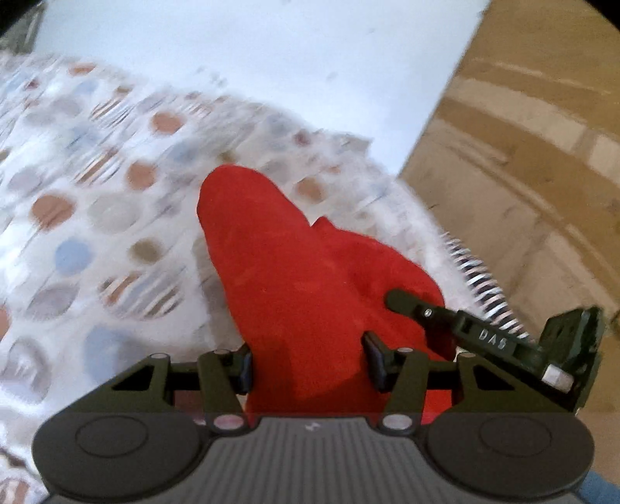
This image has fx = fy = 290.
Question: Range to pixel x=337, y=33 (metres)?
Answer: 1.010 metres

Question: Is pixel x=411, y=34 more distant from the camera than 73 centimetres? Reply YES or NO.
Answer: YES

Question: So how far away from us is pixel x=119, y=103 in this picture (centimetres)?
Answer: 37.9 centimetres

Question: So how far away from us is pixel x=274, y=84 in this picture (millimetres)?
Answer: 1134 millimetres

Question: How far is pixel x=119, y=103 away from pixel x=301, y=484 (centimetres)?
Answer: 60.5 centimetres

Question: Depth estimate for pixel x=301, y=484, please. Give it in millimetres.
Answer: 40 millimetres

